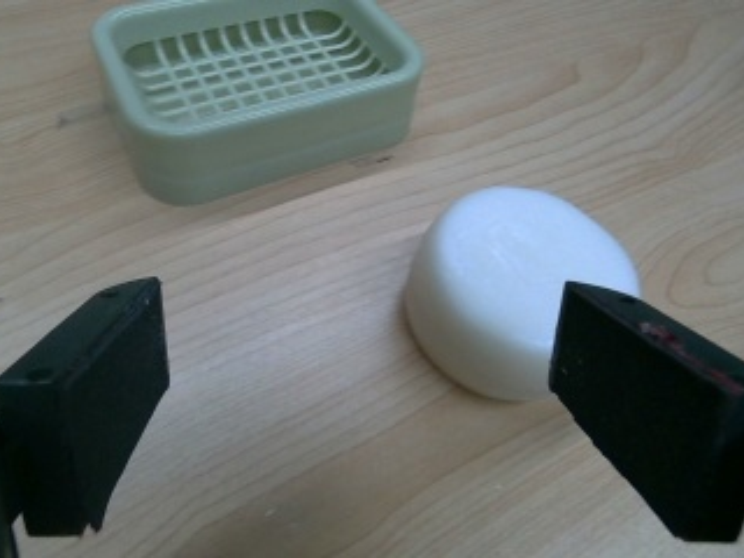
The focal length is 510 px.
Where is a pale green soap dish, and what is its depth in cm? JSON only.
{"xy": [261, 87], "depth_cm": 21.5}
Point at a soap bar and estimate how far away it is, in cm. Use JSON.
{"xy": [512, 242], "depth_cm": 14.9}
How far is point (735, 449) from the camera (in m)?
0.063
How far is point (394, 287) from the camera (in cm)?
18.2
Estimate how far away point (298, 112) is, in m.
0.181
